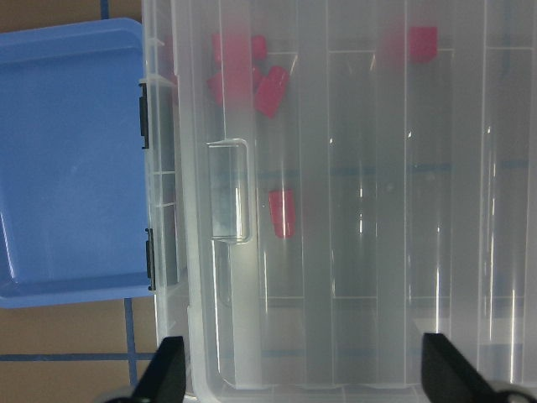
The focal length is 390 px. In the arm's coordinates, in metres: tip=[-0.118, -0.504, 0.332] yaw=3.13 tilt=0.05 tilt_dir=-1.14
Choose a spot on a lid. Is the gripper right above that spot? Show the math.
Lid: at (73, 216)
Spot straight below the gripper: (288, 231)
Gap right in the image ≈ -0.275 m
Gap up in the image ≈ 0.023 m
Image right, in the arm's axes = (cos(yaw), sin(yaw)) = (cos(3.13), sin(3.13)) = (-1.000, 0.012)
Image up, in the arm's axes = (-sin(yaw), cos(yaw)) = (-0.012, -1.000)
Move = gap right × image right + gap up × image up = -0.275 × (-1.000, 0.012) + 0.023 × (-0.012, -1.000) = (0.275, -0.026) m
Target = tip + move = (-0.118, -0.504) + (0.275, -0.026) = (0.157, -0.530) m
Distance to move = √(0.275² + (-0.026)²) = 0.276 m
Lined up (within 0.02 m)? 0.276 ≥ 0.02, so no
